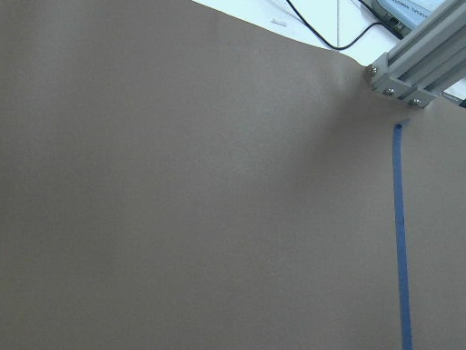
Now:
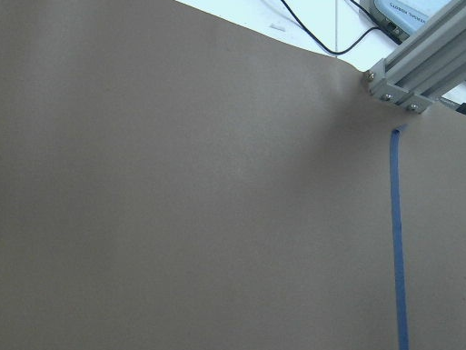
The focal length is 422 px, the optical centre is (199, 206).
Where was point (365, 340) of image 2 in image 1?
[368, 336]
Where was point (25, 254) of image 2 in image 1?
[25, 249]
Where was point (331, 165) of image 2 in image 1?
[333, 160]
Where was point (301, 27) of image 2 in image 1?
[302, 22]
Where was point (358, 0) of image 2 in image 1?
out of view
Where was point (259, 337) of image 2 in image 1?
[261, 333]
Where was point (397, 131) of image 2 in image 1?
[400, 126]
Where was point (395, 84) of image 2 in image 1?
[398, 78]
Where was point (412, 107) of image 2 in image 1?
[415, 102]
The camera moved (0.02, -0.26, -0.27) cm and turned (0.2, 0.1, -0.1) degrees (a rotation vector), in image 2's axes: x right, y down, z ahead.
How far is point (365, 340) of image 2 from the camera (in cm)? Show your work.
Same point in image 1: (368, 336)
Lens distortion: small
Corrected for the turn = (368, 336) rotated by (-0.2, -0.1, 0.1) degrees = (367, 338)
Shift in x = 367 - 365 = 2 px, too small to triangulate
Estimated depth ≈ 33.6 cm
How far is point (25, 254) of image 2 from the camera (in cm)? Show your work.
Same point in image 1: (25, 249)
Lens distortion: small
Corrected for the turn = (25, 249) rotated by (-0.2, -0.1, 0.1) degrees = (24, 250)
Shift in y = 250 - 254 = -4 px, too small to triangulate
Estimated depth ≈ 27.4 cm
